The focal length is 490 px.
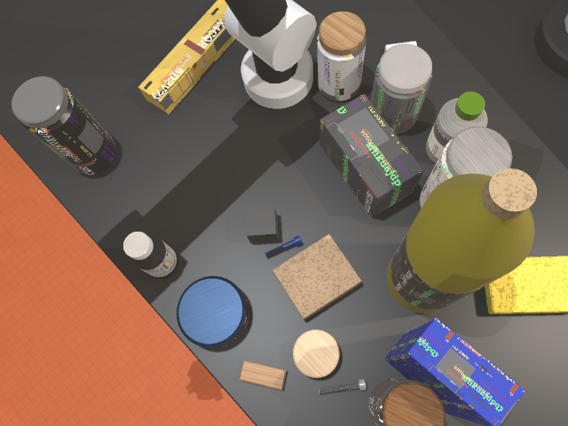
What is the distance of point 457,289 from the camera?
434mm

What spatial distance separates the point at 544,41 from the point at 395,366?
0.484m

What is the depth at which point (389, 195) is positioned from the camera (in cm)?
59.1

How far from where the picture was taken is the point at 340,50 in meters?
0.589

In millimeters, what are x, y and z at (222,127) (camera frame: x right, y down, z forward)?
(-88, -122, 703)

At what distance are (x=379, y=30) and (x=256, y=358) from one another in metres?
0.500

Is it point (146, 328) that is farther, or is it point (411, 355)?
point (146, 328)

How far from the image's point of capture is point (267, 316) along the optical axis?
615 mm

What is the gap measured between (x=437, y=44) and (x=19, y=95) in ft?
1.837

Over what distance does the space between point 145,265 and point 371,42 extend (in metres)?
0.455

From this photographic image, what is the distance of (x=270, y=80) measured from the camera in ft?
2.202

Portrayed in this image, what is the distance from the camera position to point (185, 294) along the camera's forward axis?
596mm

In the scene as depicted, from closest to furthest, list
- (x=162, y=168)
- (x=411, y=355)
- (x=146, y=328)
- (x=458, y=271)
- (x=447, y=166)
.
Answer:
(x=458, y=271)
(x=411, y=355)
(x=447, y=166)
(x=162, y=168)
(x=146, y=328)

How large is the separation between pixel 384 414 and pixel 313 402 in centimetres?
14.7

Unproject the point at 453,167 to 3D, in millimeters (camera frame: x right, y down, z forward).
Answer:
(171, -46, 497)

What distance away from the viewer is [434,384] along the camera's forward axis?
0.455 m

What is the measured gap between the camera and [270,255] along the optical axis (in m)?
0.632

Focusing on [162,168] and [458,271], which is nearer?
[458,271]

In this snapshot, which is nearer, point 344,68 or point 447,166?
point 447,166

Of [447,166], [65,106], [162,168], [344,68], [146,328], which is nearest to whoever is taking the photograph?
[447,166]

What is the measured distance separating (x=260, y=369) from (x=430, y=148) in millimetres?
354

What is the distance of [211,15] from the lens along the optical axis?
0.719 metres

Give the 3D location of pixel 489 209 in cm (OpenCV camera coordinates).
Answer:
(13.8, -0.3, 33.0)
